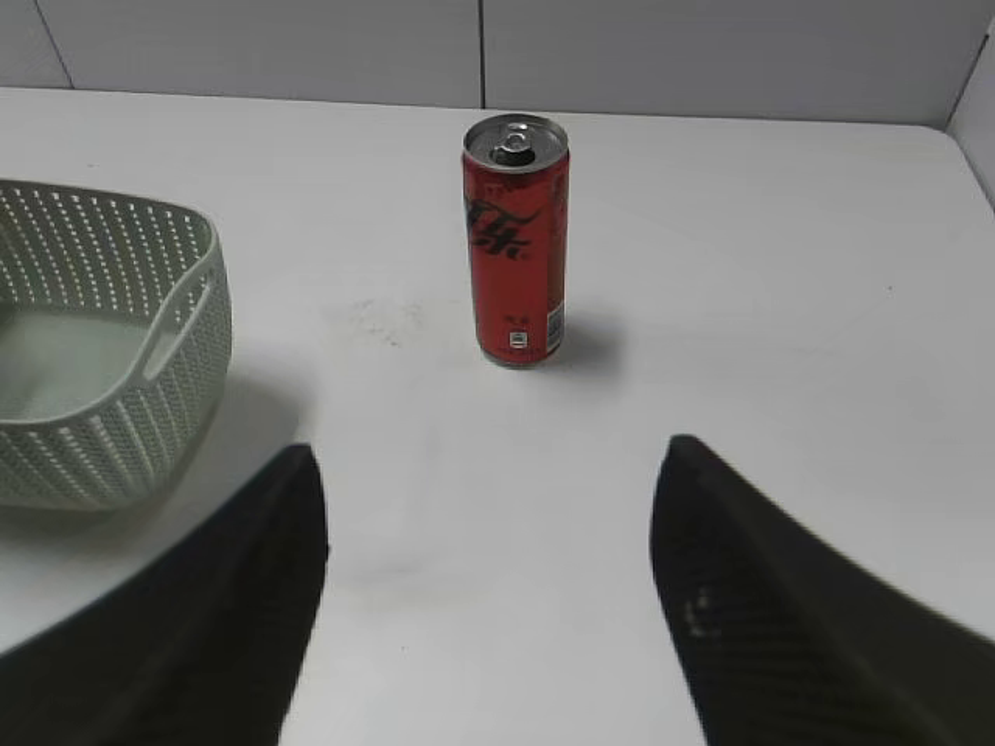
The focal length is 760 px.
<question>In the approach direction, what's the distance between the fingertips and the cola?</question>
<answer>273 millimetres ahead.</answer>
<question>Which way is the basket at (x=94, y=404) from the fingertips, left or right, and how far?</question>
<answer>Looks like 152 millimetres to the left.</answer>
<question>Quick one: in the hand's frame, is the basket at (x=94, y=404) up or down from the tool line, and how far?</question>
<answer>The gripper should go 71 millimetres down.</answer>
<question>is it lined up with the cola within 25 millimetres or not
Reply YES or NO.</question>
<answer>NO</answer>
